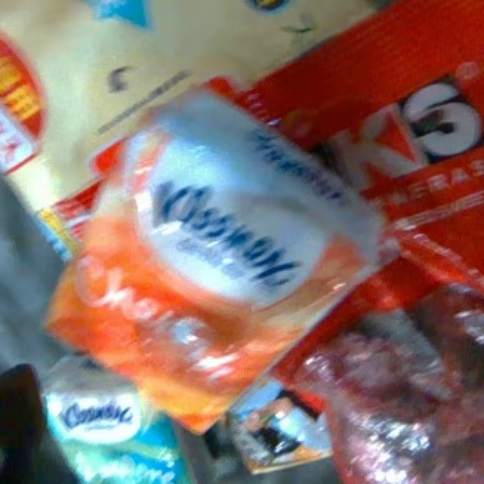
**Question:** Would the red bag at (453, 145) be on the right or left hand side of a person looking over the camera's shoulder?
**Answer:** right

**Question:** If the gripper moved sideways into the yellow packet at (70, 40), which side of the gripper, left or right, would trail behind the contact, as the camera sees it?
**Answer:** right

